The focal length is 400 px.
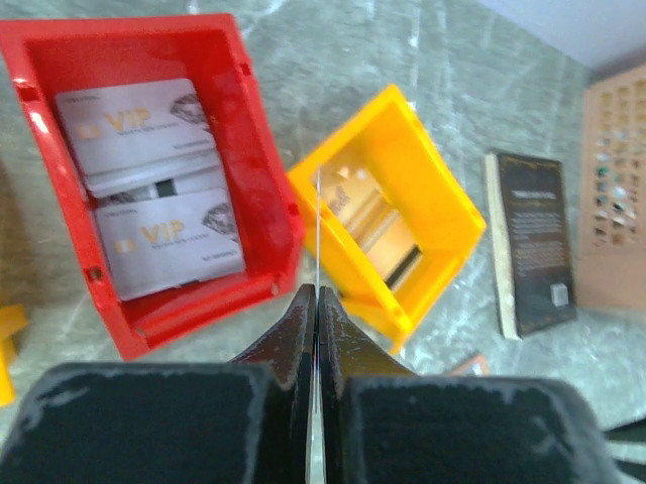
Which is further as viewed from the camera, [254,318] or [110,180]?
[254,318]

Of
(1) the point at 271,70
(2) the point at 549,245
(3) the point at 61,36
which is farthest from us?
(2) the point at 549,245

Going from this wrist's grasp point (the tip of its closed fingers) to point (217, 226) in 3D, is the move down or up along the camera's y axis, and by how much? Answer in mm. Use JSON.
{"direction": "up", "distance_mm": 32}

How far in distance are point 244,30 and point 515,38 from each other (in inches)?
14.50

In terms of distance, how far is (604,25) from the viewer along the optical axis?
1.646ft

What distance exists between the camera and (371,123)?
1.033 feet

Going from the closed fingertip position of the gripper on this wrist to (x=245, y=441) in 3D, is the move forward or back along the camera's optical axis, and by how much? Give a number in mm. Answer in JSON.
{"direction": "back", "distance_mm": 118}

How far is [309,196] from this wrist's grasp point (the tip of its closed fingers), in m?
0.113

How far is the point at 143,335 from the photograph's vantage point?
23.5cm

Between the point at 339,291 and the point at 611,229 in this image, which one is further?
the point at 611,229

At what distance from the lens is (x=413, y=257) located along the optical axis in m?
0.376

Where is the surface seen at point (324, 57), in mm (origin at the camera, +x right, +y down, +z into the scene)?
(2, -169, 357)

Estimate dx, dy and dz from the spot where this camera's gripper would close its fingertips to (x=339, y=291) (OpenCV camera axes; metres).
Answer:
(0.014, 0.022, 0.193)

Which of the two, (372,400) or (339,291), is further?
(339,291)

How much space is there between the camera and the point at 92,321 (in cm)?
25.6

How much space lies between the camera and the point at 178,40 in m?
0.227

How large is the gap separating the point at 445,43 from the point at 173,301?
39.2 centimetres

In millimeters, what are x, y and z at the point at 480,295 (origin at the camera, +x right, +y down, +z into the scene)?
(176, 57, 435)

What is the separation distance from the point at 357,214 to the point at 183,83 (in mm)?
170

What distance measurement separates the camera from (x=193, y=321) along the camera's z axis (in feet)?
0.829

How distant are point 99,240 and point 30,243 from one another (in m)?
0.040

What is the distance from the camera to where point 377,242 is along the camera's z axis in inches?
13.84

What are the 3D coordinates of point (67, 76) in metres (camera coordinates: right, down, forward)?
(-0.147, -0.097, 0.225)

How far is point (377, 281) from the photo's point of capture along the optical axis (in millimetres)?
272

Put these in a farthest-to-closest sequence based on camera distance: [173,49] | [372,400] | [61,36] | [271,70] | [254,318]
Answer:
[271,70] > [254,318] > [173,49] > [61,36] > [372,400]

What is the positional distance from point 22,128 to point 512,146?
483 millimetres

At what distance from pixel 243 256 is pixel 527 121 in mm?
413
